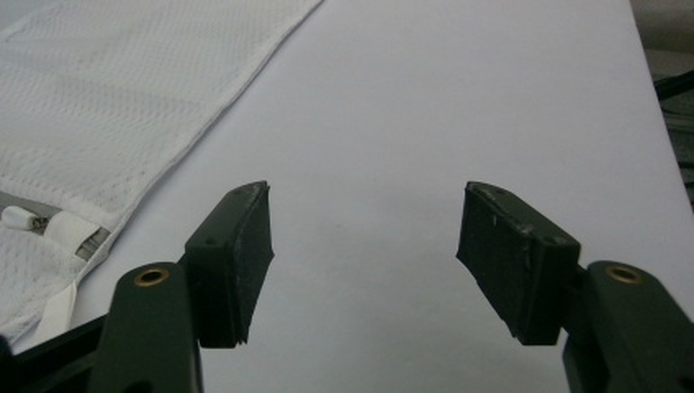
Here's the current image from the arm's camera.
Tell me the distance from the camera to the bag located at <100, 107>. Give it in cm.
=> Roughly 25.5 cm.
I'm wondering how far the bag located at <100, 107> is from point <496, 239>. Give it in cm.
=> Roughly 28.3 cm.
Depth estimate for point <367, 33>, please. Give it in cm.
=> Roughly 29.0 cm.
Pick the nearer of point <69, 354> and point <496, 239>.
=> Point <69, 354>.
Estimate depth: point <658, 249>. Give it in cm.
=> Roughly 14.9 cm.
When you look at this picture and think about how far things are from the camera, which would you say is nearer, point <31, 64> or point <536, 248>?
=> Point <536, 248>.
